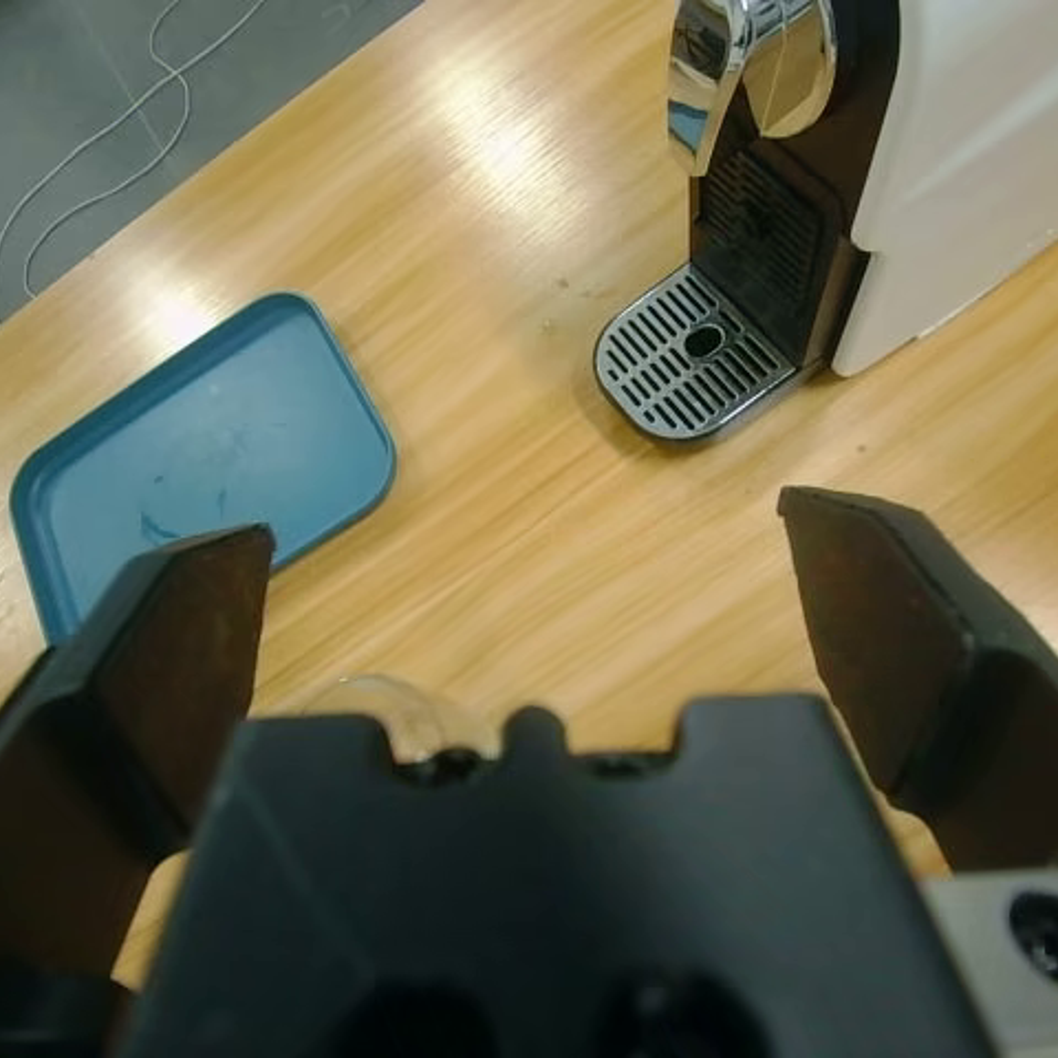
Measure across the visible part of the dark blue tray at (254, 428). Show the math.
True span ≈ 24.0 cm
Opposite edges: (29, 577), (358, 380)
Span in the image = sqrt((358 - 29)^2 + (577 - 380)^2) = 383 px
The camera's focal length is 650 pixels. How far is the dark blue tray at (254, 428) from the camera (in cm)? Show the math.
Depth = focal length * true span / span in the image = 650 * 24.0 / 383 = 40.7 cm
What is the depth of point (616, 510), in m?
0.340
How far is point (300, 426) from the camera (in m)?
0.396
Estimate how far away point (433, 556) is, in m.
0.357
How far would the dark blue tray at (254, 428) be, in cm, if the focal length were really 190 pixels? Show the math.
Depth = focal length * true span / span in the image = 190 * 24.0 / 383 = 11.9 cm
